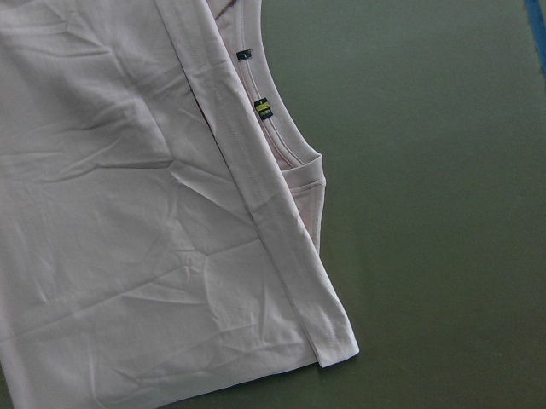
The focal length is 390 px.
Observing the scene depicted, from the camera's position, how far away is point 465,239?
31.3 cm

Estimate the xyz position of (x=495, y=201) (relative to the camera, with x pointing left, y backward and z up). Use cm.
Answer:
(-17.4, -31.0, 0.1)

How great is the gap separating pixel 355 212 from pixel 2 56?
1.179ft

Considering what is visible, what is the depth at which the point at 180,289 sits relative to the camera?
0.344m

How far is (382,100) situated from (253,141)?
11.2 centimetres

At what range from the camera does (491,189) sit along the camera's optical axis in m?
0.311

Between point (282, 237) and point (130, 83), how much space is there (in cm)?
19.3

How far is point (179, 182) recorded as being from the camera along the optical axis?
34.6 centimetres

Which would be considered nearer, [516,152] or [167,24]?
[516,152]

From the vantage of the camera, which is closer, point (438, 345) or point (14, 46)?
point (438, 345)

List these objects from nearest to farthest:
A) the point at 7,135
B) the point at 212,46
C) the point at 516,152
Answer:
the point at 516,152 < the point at 212,46 < the point at 7,135

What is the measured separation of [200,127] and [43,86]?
0.516 feet

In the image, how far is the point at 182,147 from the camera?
1.133 feet

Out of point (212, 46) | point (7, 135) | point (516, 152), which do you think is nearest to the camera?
point (516, 152)

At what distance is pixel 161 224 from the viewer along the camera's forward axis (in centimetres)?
34.7

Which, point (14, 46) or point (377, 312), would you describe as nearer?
point (377, 312)

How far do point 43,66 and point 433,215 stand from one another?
372 millimetres

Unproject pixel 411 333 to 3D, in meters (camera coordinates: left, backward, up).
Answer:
(-0.110, -0.316, -0.105)

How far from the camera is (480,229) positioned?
31.1 centimetres

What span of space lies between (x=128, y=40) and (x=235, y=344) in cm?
28.5

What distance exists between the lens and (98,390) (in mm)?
349

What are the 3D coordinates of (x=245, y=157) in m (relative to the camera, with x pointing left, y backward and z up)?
(0.025, -0.337, 0.039)

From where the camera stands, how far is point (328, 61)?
1.088 ft
